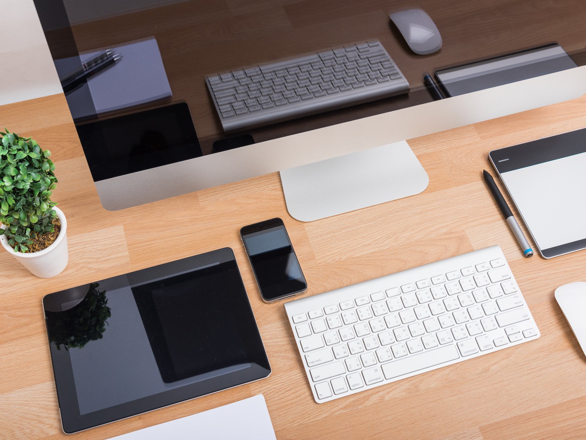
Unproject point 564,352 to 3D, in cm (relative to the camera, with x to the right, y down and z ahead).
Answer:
(36, 18, 65)

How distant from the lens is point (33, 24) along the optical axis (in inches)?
33.8

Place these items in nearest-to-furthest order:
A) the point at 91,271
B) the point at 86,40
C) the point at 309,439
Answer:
the point at 86,40
the point at 309,439
the point at 91,271

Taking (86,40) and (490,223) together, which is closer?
(86,40)

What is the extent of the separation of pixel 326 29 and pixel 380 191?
277 millimetres

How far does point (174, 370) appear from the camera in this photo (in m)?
0.63

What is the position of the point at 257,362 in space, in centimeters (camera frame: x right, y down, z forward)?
(-5, 19, 63)

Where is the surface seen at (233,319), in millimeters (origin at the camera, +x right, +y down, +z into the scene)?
(-81, 135, 662)

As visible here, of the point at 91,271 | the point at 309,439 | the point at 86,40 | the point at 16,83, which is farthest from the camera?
the point at 16,83

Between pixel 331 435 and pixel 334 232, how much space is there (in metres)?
0.28

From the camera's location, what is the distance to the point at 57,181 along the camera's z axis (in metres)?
0.61

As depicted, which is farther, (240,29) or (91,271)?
(91,271)

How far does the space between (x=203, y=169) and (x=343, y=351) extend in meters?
0.30

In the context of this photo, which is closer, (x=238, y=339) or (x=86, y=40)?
(x=86, y=40)

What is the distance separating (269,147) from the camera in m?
0.65

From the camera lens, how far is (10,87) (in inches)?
36.0

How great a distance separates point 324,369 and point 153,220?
34 centimetres

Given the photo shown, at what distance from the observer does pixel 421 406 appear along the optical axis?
0.61 m

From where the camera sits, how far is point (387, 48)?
2.03ft

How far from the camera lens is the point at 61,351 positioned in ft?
2.08

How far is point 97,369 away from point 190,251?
0.20 m

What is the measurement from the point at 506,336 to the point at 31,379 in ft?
2.03

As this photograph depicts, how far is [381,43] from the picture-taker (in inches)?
24.1
